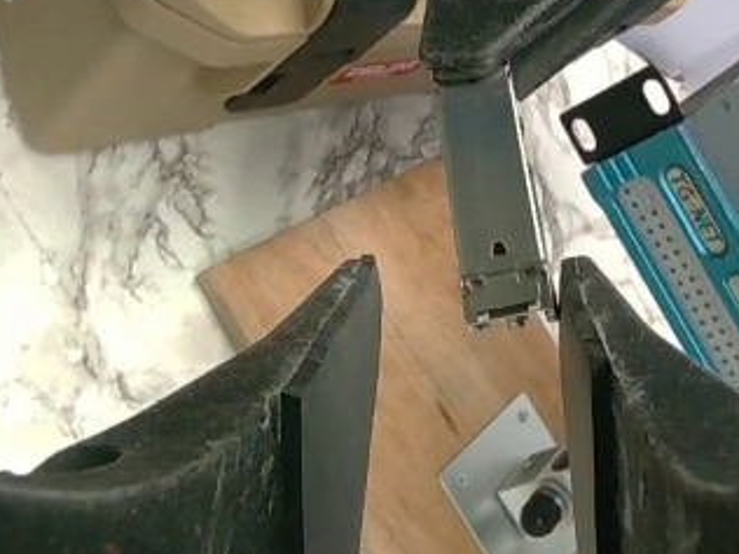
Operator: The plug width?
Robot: 1.3 centimeters
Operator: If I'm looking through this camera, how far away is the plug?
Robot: 14.5 centimeters
